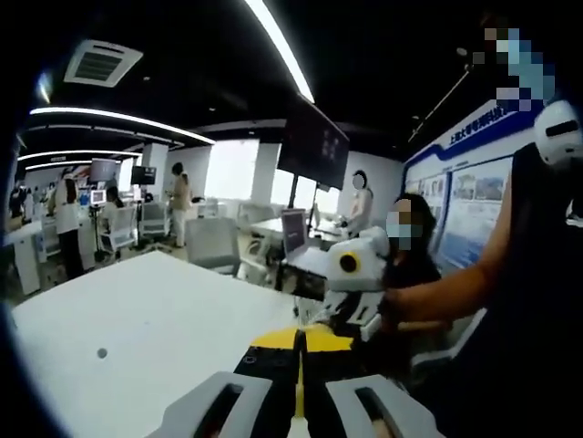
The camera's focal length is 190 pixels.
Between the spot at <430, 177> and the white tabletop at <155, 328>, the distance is 124.8 in.
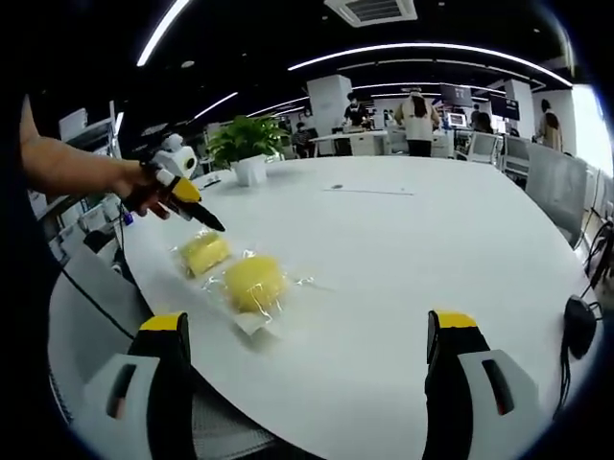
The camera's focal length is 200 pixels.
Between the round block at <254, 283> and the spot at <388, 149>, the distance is 133.6 in.
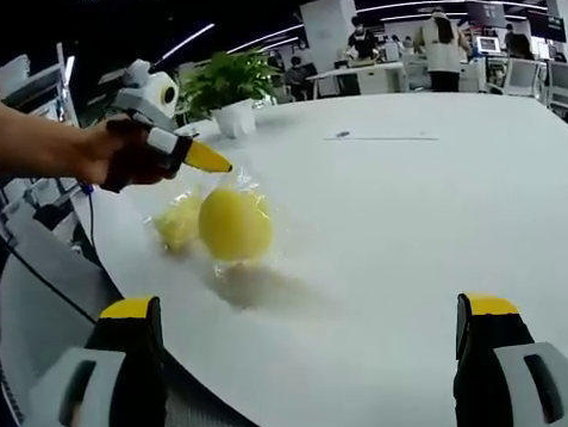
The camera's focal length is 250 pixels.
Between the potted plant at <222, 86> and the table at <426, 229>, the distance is 29.6 in.
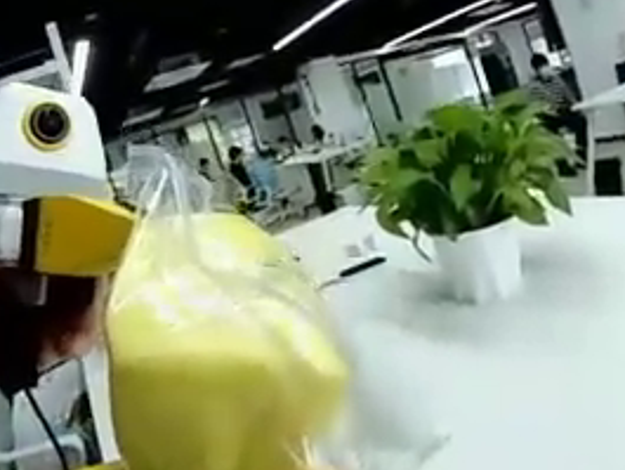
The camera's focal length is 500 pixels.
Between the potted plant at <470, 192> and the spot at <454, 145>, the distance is 3.4 in.
